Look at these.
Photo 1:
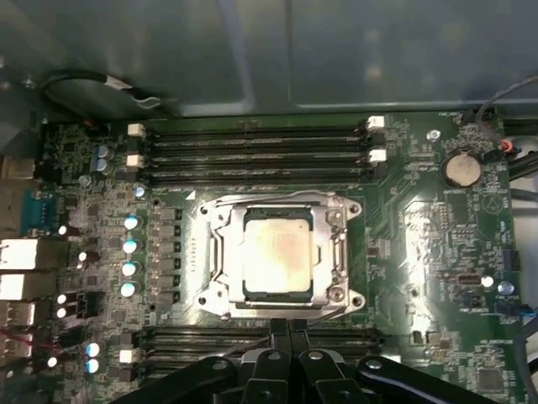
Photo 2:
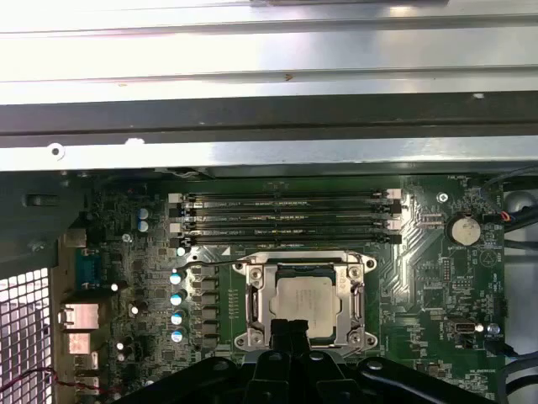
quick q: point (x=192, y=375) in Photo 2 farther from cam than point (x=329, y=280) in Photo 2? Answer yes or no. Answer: no
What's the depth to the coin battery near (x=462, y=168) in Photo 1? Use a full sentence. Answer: Relative to the camera, the coin battery near (x=462, y=168) in Photo 1 sits at a depth of 20.1 centimeters.
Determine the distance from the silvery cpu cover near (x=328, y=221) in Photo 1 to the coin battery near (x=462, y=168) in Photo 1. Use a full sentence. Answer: The estimated distance from the coin battery near (x=462, y=168) in Photo 1 to the silvery cpu cover near (x=328, y=221) in Photo 1 is 8.8 centimeters.
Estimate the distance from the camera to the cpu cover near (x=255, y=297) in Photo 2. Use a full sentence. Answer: Seen from the camera, the cpu cover near (x=255, y=297) in Photo 2 lies at a depth of 23.7 centimeters.
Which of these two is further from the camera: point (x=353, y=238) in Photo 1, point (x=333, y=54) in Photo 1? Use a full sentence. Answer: Looking at point (x=353, y=238) in Photo 1 and point (x=333, y=54) in Photo 1, the one further back is point (x=353, y=238) in Photo 1.
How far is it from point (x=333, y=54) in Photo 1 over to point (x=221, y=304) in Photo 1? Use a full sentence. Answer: The segment joining point (x=333, y=54) in Photo 1 and point (x=221, y=304) in Photo 1 has a length of 15.1 centimeters.
